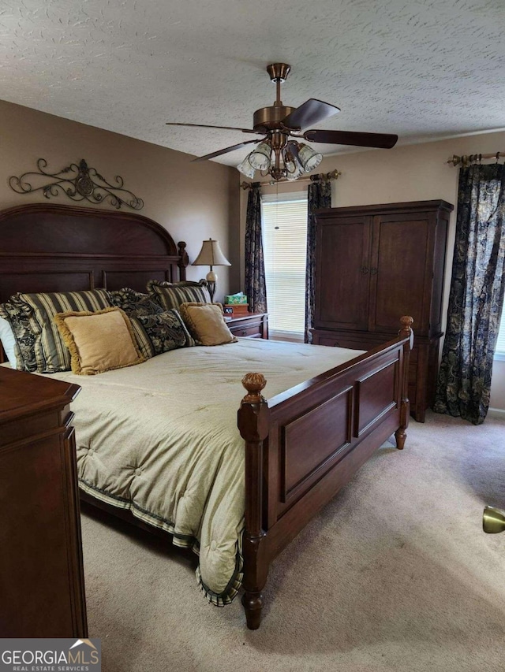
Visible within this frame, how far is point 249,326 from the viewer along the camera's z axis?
15.2 ft

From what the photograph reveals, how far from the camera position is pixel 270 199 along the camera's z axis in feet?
16.5

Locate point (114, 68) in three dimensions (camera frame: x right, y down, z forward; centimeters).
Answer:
(-80, -155, 255)

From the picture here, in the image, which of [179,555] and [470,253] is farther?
[470,253]

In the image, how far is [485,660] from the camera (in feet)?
5.36

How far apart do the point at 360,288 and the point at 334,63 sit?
208 centimetres

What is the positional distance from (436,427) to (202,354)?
2207 mm

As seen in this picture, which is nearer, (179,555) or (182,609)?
(182,609)

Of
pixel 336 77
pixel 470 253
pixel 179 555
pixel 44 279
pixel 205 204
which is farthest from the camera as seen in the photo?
pixel 205 204

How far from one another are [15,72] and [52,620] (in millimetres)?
2865

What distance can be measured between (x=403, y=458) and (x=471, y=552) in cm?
105

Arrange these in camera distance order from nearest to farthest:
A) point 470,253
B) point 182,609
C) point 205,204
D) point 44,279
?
point 182,609
point 44,279
point 470,253
point 205,204

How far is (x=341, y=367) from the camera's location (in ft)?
7.85

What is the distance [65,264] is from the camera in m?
3.42

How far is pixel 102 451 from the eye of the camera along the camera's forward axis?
7.24 feet

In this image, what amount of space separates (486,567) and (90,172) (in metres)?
3.79

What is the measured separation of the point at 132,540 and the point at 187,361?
3.70 ft

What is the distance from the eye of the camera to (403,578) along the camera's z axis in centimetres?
205

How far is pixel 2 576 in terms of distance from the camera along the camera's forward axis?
3.36 ft

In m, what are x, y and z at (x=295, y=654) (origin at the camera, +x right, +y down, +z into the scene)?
(0.16, 1.20, 1.66)

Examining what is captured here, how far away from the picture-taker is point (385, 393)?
3086mm

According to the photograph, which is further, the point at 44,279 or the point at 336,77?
the point at 44,279

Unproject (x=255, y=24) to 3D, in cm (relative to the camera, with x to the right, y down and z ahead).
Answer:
(1, -149, 210)
